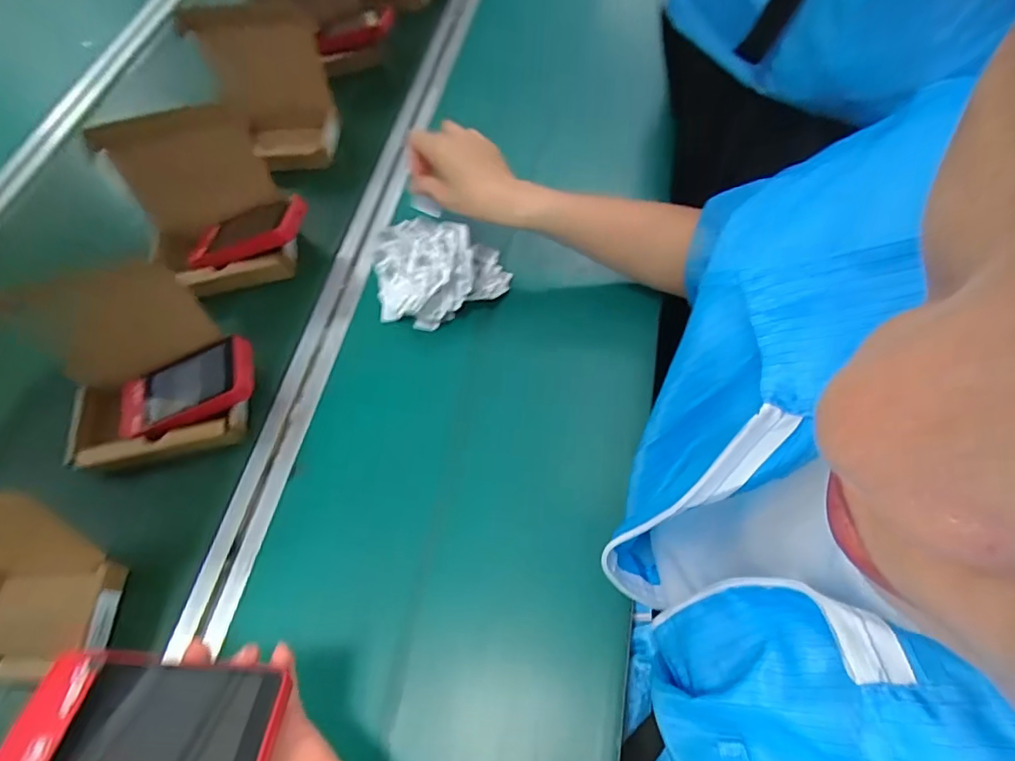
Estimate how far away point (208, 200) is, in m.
0.48
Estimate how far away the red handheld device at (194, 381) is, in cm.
47.2
